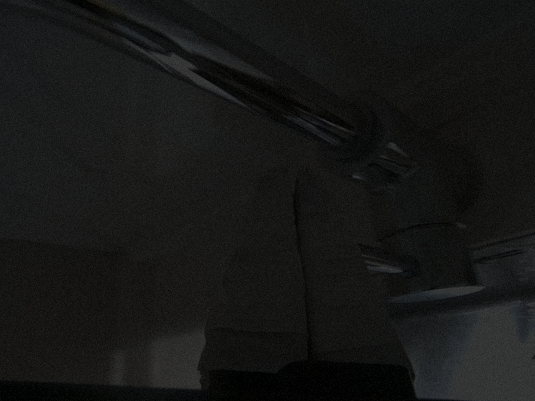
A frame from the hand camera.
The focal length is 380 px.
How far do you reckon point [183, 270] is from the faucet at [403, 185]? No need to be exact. Between point [183, 270] and the faucet at [403, 185], the distance is 34 cm.
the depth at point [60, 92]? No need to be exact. The z-distance from the camera to point [60, 92] is 24 cm.
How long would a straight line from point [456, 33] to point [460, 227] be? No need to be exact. distance from point [456, 33] to point [460, 227] is roughly 13 cm
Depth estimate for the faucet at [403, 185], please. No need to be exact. The faucet at [403, 185] sits 21 cm from the camera.
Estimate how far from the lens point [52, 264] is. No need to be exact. Along the camera's viewing axis, point [52, 264] is 45 cm out.
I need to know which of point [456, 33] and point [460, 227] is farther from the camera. Between point [456, 33] and point [460, 227], the greater distance from the camera belongs to point [456, 33].
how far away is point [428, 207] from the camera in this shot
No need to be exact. As far as I can tell, point [428, 207] is 20 cm from the camera.
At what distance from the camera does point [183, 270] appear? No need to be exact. The camera is separated from point [183, 270] by 48 cm.
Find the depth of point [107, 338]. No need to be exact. From the viewpoint of this photo, point [107, 338] is 47 cm away.
